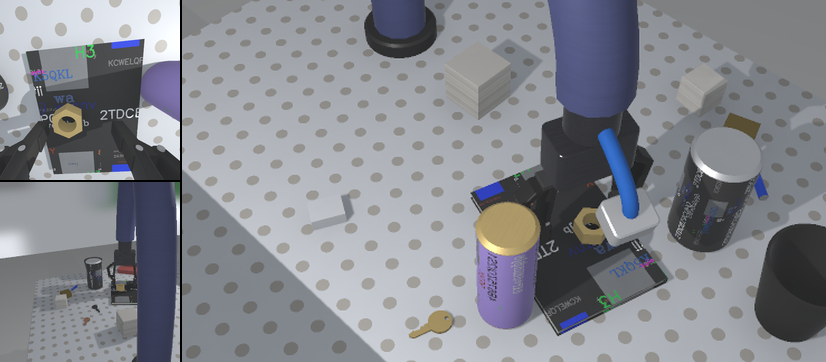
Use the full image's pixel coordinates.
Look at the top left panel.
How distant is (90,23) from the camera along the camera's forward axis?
10.4 cm

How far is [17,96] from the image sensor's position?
0.388 ft

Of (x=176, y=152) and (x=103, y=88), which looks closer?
(x=103, y=88)

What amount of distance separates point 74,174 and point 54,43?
8.06 inches

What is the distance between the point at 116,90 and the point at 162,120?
8.5cm

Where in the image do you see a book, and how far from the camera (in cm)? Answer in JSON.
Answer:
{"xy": [98, 96], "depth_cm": 11.7}

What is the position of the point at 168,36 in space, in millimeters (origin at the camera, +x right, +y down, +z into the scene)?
(83, -58, 115)

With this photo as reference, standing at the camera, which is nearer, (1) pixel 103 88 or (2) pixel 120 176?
(1) pixel 103 88

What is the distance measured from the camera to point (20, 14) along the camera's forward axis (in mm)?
95

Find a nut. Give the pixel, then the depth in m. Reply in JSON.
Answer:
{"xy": [65, 126], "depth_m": 0.116}

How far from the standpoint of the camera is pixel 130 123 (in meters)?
0.130

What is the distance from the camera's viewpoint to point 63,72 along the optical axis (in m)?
0.106

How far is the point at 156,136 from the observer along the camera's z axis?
15.2cm

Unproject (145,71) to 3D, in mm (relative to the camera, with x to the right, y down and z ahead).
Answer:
(65, -23, 123)

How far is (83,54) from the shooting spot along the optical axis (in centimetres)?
10.2

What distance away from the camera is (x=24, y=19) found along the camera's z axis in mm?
96

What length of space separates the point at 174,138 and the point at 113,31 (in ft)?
0.556

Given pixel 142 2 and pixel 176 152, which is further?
pixel 176 152

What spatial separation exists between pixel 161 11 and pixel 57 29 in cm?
10.9
